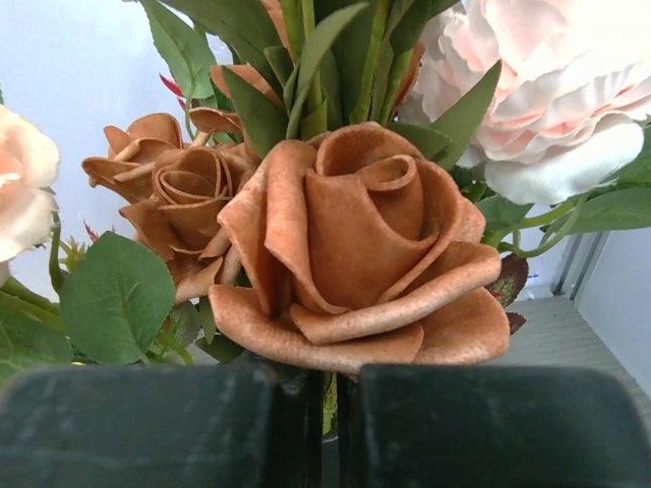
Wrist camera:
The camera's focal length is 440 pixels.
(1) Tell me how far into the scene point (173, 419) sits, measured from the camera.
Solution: ~3.2 cm
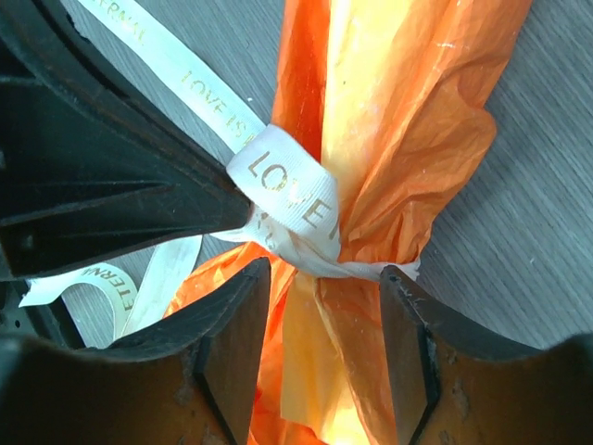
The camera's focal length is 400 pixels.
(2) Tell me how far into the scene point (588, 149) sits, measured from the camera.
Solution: ~15.8 cm
